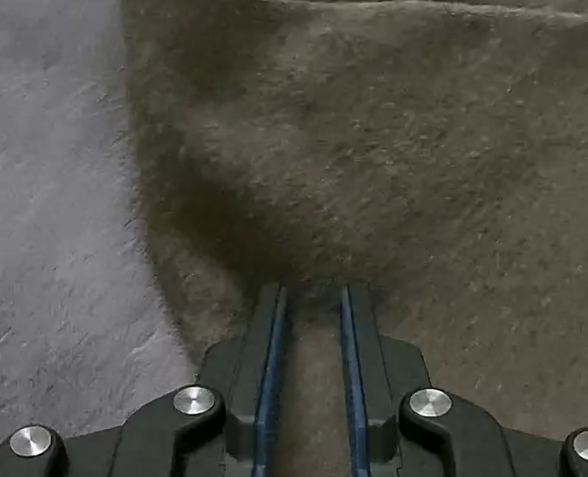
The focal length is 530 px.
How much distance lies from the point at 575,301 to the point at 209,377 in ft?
0.29

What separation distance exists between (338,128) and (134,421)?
82 mm

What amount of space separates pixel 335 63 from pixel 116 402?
0.318 feet

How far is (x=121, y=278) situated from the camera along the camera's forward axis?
0.386 ft

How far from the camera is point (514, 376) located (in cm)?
11.6

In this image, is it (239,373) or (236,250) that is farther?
(236,250)

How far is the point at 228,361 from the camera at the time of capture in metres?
0.09

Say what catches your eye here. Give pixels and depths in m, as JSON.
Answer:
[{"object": "taupe sweater", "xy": [524, 127], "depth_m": 0.130}]

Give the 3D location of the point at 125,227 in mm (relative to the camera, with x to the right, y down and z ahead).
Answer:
(-39, -2, 120)

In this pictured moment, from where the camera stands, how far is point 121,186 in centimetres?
12.2

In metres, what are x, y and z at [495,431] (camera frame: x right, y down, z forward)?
(0.029, 0.030, 0.072)

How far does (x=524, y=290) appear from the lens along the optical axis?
0.395 ft

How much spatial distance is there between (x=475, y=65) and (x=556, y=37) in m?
0.03

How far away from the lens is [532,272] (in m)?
0.12

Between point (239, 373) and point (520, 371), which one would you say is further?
point (520, 371)

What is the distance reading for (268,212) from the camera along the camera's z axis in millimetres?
116

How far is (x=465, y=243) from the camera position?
4.82 inches
